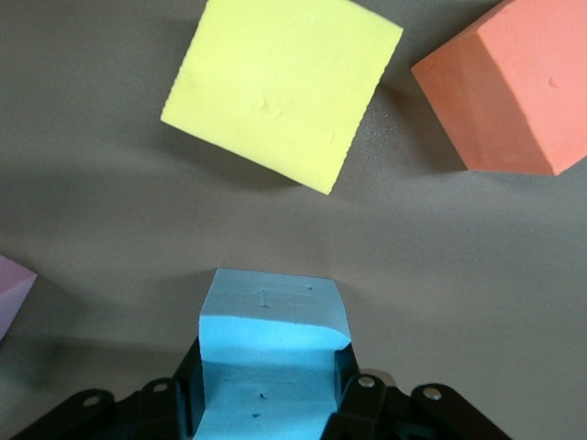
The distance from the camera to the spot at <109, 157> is 17.1 centimeters.
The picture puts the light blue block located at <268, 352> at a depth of 13.0 centimeters.
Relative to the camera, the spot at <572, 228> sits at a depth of 19.8 centimeters.
